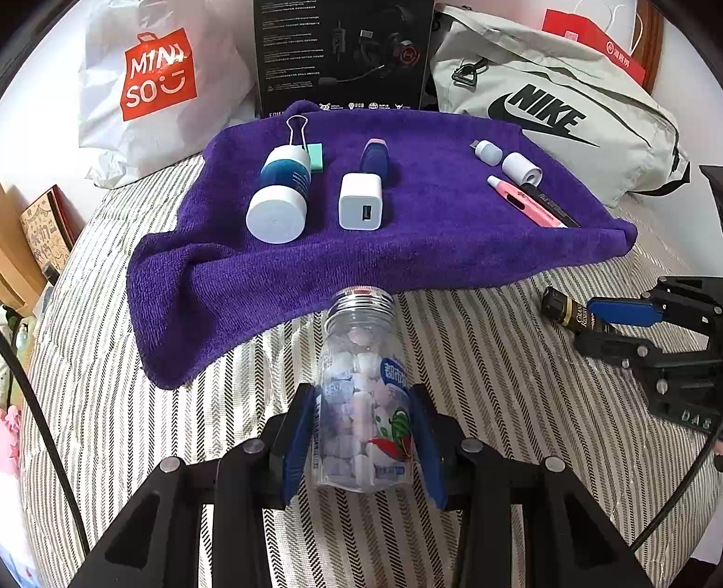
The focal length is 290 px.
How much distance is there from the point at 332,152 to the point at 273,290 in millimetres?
180

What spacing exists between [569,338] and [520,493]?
126 millimetres

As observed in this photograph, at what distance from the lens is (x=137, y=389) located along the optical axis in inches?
4.57

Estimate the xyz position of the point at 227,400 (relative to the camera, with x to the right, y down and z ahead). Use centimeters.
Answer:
(-6.4, 5.0, 11.9)

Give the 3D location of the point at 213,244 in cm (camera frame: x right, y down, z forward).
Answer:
(-7.5, -2.6, 13.1)

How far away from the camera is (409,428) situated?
3.63 inches

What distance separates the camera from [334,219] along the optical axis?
0.620ft

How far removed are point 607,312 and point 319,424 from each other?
0.194m

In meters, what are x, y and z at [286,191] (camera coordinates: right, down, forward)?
(-0.042, -0.059, 0.154)

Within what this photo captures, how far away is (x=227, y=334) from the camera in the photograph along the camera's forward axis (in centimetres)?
13.5

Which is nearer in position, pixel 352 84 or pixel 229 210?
pixel 229 210

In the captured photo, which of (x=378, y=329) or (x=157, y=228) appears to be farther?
(x=157, y=228)

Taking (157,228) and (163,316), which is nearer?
(163,316)

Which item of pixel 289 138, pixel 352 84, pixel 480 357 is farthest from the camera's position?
pixel 352 84

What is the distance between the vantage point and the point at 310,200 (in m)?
0.201

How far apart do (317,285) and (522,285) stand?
129mm

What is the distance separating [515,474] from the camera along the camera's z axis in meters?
0.063

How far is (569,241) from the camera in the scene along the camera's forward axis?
5.97 inches

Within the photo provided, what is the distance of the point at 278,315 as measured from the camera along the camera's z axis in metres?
0.142

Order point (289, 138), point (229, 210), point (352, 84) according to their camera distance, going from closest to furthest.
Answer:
1. point (229, 210)
2. point (289, 138)
3. point (352, 84)

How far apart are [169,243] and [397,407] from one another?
0.126 meters

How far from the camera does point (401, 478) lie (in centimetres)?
7.9

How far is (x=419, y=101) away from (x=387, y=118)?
0.115 metres
